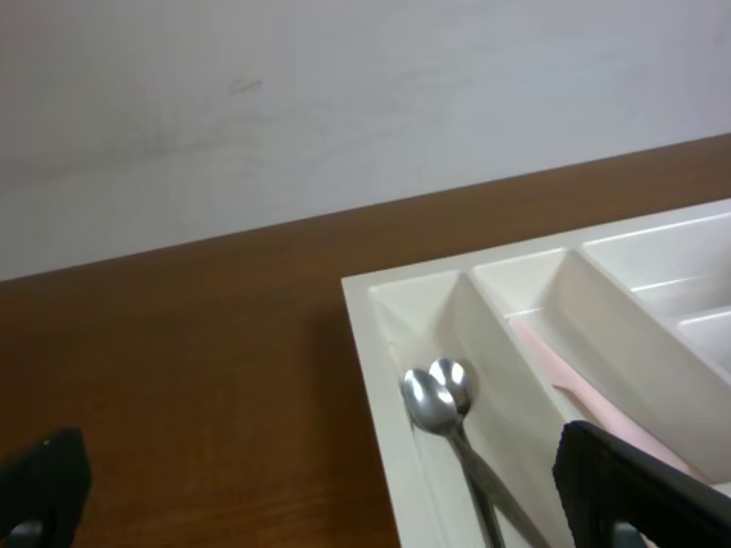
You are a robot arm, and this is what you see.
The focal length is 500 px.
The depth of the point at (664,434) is 28.6 cm.
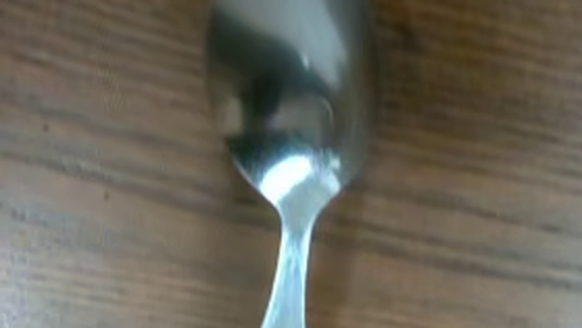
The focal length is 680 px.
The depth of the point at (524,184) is 11.4 cm.
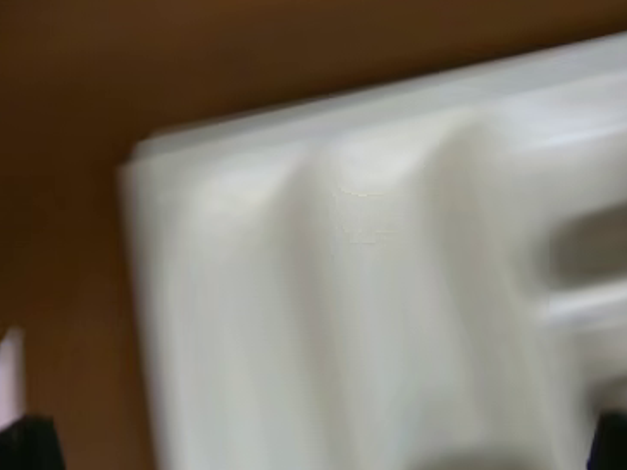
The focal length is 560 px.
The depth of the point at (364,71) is 33.8 cm.
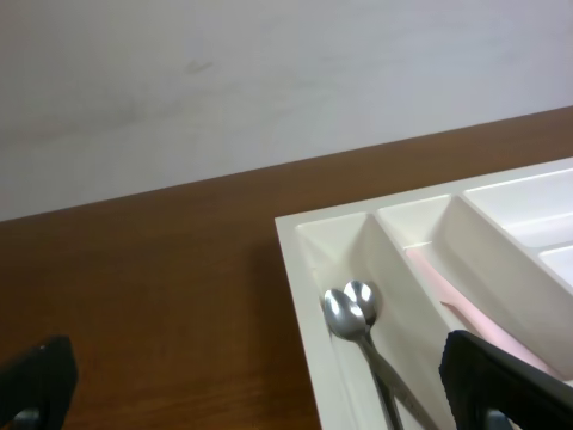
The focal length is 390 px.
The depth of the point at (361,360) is 29.0 cm.
